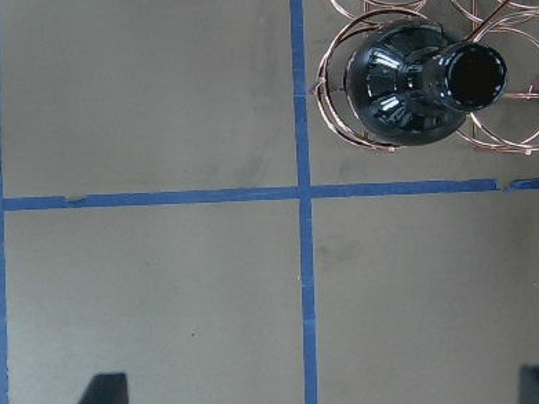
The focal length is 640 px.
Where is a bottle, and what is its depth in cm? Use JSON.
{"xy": [414, 79], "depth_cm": 31.4}
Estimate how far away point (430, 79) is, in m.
0.277
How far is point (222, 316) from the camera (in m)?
0.508
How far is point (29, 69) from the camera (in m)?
0.509
